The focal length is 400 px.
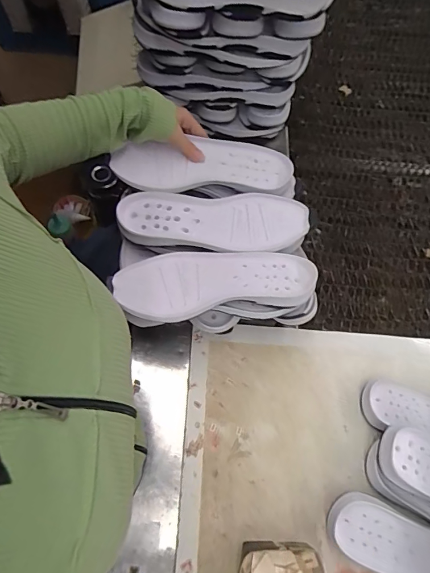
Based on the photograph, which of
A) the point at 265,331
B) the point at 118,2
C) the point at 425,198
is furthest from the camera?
the point at 118,2

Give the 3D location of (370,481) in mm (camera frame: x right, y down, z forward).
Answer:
(211, 265, 540)

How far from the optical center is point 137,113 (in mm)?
502

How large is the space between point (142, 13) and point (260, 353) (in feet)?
1.72

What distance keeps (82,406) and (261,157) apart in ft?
1.49

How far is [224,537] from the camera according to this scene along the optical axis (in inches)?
20.07

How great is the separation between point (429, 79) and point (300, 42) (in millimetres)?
508

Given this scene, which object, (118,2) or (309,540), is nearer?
(309,540)

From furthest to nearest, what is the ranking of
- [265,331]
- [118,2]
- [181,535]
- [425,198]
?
[118,2] → [425,198] → [265,331] → [181,535]

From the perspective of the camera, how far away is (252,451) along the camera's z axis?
1.817ft

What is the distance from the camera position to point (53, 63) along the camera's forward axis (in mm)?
1234

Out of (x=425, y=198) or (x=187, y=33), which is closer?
(x=187, y=33)

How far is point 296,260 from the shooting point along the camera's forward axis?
53.5cm

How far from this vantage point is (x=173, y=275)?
51.0cm

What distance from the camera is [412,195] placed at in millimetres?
792

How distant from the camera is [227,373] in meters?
0.59

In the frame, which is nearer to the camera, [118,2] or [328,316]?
[328,316]

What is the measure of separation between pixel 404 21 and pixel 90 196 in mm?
895

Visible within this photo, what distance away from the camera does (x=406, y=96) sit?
0.90 metres

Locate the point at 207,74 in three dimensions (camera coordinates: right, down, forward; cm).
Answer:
(-1.3, -34.8, 64.7)

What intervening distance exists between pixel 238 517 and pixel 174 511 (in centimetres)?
8.6

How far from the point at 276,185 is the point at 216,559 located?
0.51m

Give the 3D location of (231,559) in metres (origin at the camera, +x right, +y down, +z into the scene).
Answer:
(0.020, 0.344, 0.502)
